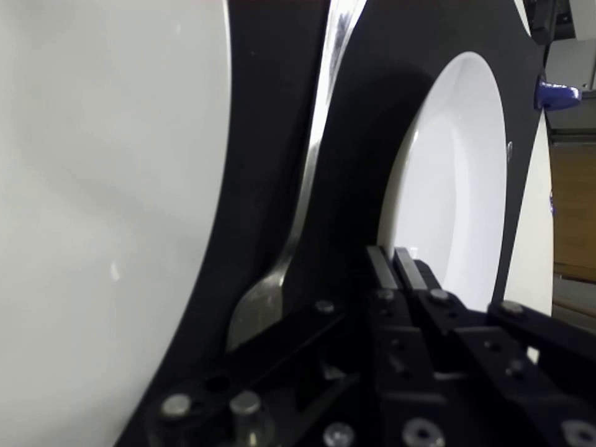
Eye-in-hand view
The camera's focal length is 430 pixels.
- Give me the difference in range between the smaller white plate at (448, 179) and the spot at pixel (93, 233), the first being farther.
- Taking the spot at pixel (93, 233) as the reference, the smaller white plate at (448, 179) is farther away by 17.2 cm.
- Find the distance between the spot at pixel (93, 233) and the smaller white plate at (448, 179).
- The vector from the spot at pixel (93, 233) to the smaller white plate at (448, 179) has a length of 22.0 cm.
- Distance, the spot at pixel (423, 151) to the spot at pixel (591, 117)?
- The spot at pixel (591, 117) lies at a distance from the spot at pixel (423, 151) of about 356.9 cm.
